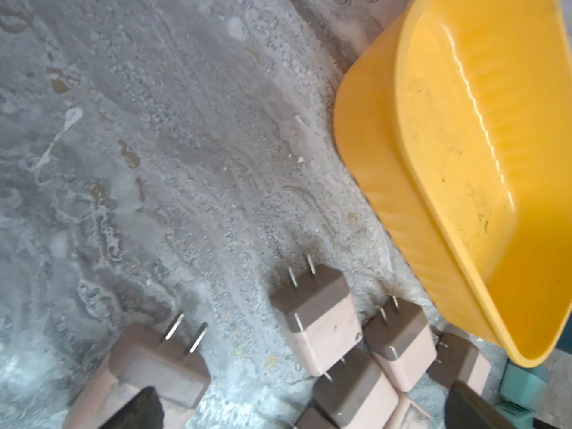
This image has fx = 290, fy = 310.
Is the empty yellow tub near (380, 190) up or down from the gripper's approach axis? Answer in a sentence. Move up.
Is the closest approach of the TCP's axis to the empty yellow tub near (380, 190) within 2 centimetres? no
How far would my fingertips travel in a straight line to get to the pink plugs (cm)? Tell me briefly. 6.1 centimetres away.
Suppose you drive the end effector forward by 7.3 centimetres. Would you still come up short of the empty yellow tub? yes
